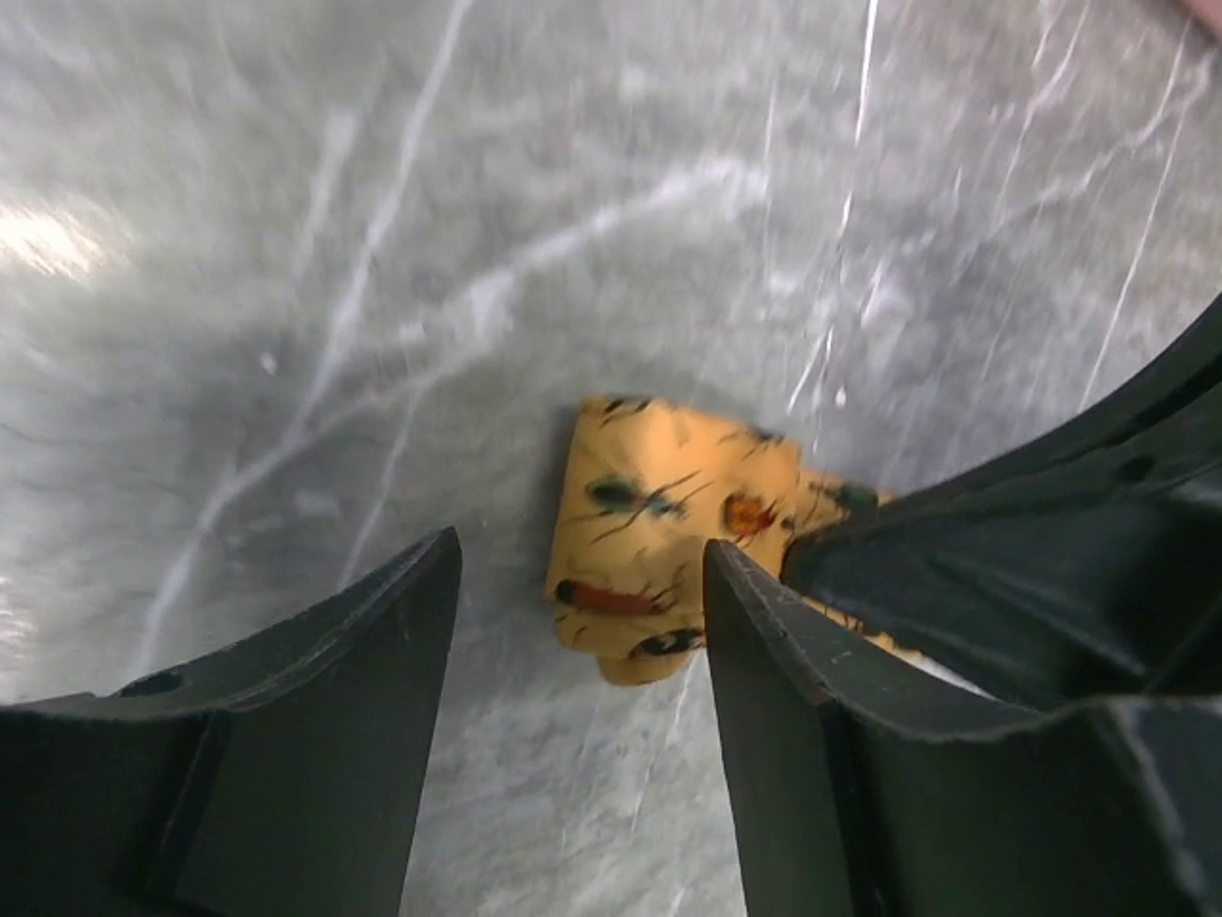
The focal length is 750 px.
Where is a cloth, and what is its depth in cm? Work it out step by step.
Position in the image: (663, 476)
Endpoints: (672, 673), (741, 423)
Size in pixels = sqrt((741 - 672)**2 + (673 - 423)**2) = 259 px
True size ~ 6.1 cm
Distance from the camera = focal length * true size / size in pixels = 750 * 6.1 / 259 = 17.7 cm
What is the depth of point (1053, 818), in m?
0.039
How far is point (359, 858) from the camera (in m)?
0.094
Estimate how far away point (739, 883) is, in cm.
23.7
